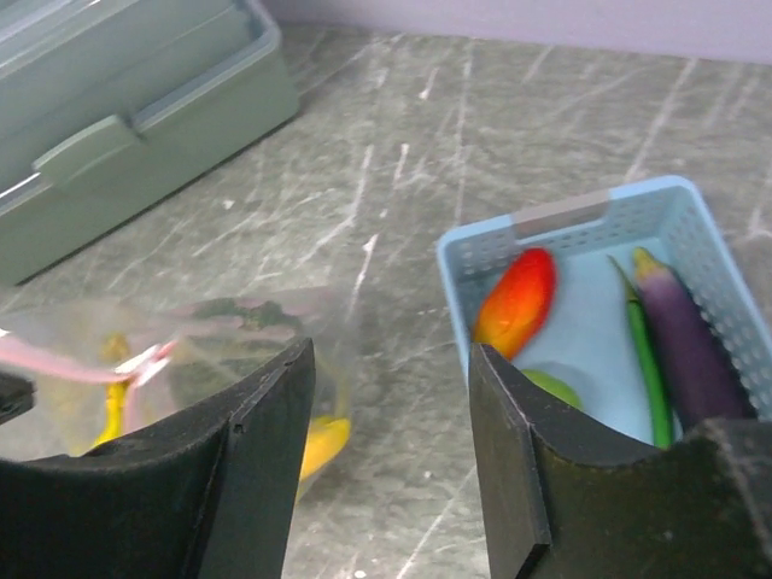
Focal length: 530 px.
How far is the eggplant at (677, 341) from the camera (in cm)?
40.4
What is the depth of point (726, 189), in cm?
49.0
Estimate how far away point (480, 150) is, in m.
0.55
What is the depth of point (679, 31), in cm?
53.3
